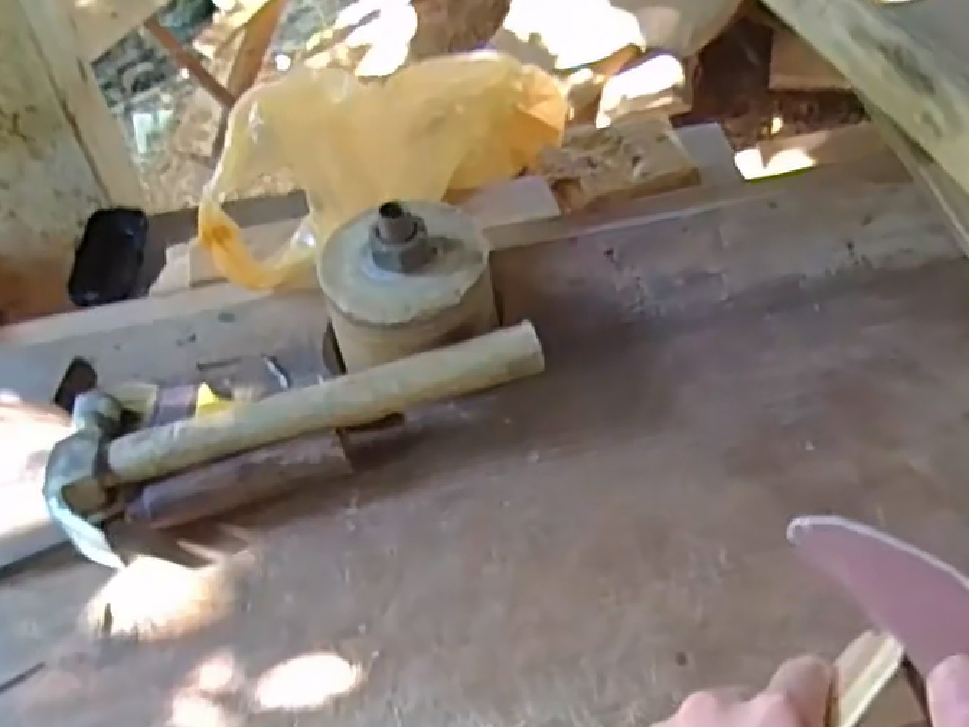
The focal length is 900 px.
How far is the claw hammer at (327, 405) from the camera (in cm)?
52.4
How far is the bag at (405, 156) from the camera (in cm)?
62.9
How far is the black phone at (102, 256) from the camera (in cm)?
78.7
